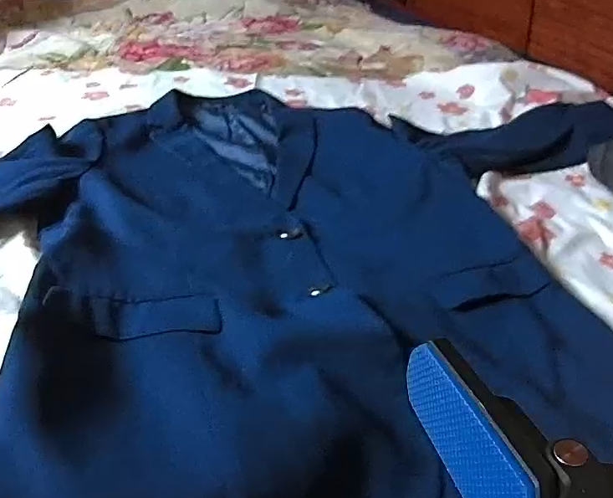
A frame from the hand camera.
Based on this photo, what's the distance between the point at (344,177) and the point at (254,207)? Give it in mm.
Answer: 89 millimeters
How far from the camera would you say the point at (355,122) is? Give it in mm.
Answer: 497 millimeters
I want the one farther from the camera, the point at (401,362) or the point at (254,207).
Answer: the point at (254,207)
